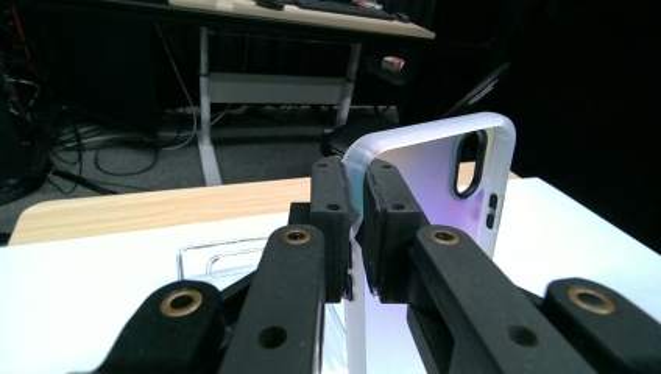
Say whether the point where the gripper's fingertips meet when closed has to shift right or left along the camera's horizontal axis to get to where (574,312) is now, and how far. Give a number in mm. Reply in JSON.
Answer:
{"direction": "right", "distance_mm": 31}

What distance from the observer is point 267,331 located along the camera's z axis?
0.051 metres

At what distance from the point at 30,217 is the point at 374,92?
7.547 ft

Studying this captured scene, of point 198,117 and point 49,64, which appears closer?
point 49,64

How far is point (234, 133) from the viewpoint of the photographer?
6.438 ft

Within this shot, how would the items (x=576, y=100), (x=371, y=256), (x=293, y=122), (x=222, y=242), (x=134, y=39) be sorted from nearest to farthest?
(x=371, y=256), (x=222, y=242), (x=576, y=100), (x=134, y=39), (x=293, y=122)

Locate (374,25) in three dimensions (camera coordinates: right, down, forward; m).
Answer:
(0.170, -0.606, 1.268)

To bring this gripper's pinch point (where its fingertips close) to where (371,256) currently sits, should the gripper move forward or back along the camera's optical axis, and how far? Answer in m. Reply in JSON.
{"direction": "back", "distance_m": 0.021}

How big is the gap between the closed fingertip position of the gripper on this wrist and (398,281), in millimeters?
36

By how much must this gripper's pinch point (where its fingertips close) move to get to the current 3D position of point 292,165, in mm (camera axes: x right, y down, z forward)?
(-206, -111, 1666)

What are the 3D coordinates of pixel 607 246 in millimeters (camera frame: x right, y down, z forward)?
(410, 89, 496)

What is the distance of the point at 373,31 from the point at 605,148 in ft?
2.609

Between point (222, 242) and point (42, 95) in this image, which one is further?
point (42, 95)

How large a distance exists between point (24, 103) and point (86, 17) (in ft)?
1.588

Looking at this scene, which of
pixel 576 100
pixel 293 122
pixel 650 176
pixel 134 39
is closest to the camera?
pixel 650 176

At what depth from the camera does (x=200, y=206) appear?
1.453ft

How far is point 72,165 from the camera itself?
1447mm

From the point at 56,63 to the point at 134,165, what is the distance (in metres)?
0.542

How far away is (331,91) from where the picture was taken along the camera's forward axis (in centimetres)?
187.6

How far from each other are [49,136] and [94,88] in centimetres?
29.7

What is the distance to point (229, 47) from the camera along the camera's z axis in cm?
176.9

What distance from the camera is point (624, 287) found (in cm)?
42.8

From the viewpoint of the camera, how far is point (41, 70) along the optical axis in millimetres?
1477

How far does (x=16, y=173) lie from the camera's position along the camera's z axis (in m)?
1.224

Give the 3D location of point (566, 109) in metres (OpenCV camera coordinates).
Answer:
(0.761, -0.247, 1.077)

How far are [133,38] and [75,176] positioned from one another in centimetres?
61.1

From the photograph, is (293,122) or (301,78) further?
(293,122)
